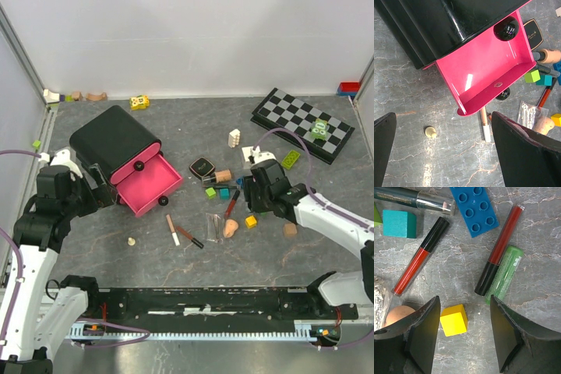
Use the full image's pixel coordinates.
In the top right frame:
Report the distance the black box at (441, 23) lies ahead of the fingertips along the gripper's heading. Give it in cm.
7.5
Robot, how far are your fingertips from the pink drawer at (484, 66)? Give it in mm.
176
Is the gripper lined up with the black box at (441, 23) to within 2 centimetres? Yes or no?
no
